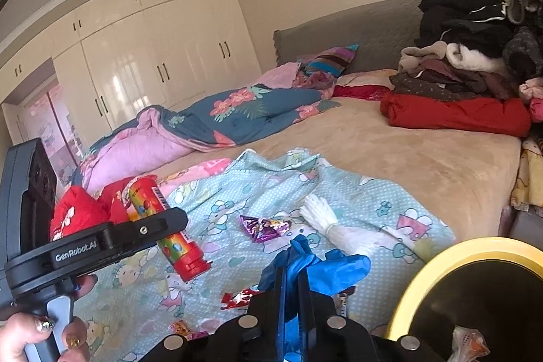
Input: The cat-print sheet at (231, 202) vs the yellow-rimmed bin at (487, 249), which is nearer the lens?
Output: yellow-rimmed bin
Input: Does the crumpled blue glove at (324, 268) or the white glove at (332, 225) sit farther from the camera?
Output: white glove
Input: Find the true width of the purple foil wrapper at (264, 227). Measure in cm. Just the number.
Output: 3.8
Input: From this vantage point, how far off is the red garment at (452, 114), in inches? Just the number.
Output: 21.5
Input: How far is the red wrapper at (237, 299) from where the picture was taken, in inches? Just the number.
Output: 11.0
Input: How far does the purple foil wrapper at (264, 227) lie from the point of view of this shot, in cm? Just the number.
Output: 37.9
